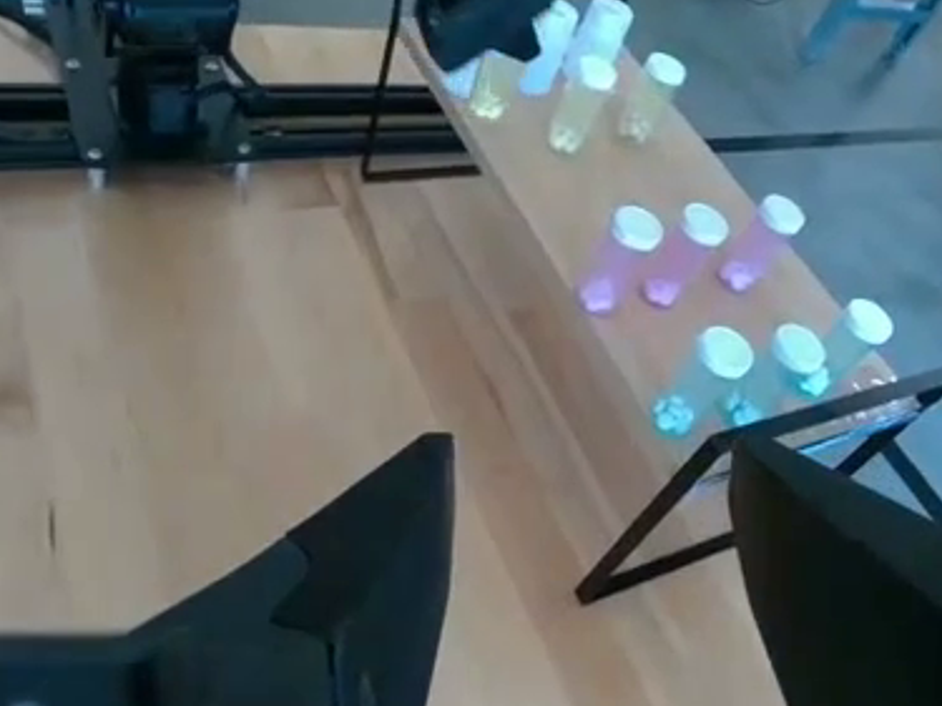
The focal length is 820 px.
Query: distance from camera to the pink bottle at pixel (757, 247)? A rough figure will do. Spell it out.
Result: Fifty centimetres.
Query: how much further does the gripper need to advance to be level with the pale yellow bottle at pixel (586, 94)
A rough figure will do. Spell it out.
Result: Forty-five centimetres.
Query: Lateral offset, tool tip to the pink bottle at pixel (757, 247)? A rough figure will do. Spell it out.
Result: Right by fourteen centimetres.
Query: camera image wise should i go up or down to be aiming at the pale yellow bottle at pixel (586, 94)
Result: Up.
